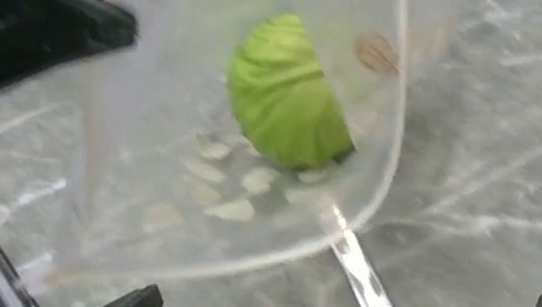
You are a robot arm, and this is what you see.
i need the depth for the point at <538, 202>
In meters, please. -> 0.420 m.
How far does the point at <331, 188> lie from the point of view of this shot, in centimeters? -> 45.2 cm.
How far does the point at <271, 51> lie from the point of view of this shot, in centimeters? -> 42.6 cm.
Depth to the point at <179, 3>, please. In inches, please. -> 10.5 in.
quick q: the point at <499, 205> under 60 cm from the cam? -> Yep.
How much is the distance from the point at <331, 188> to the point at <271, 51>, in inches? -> 3.9 in.
